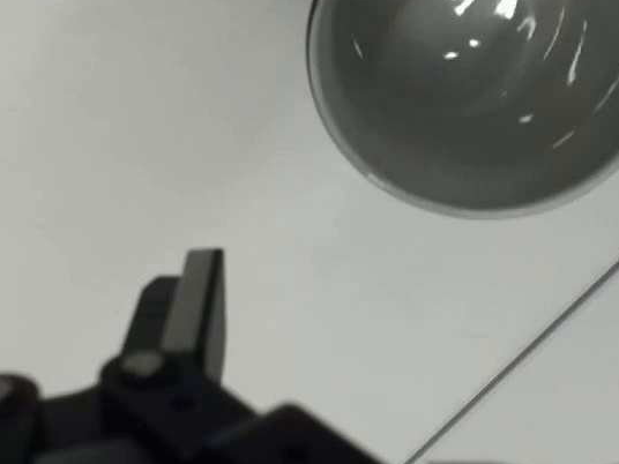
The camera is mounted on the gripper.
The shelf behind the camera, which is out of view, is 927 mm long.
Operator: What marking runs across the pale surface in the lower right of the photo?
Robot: A thin, dark, straight diagonal line runs across it.
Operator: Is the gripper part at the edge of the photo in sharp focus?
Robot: No, the gripper looks blurry.
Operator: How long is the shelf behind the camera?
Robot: The shelf behind the camera is 927 mm long.
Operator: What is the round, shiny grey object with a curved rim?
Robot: It looks like a bowl or a similar round, open container.
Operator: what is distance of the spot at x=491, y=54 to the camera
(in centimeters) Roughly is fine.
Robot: Roughly 28 centimetres
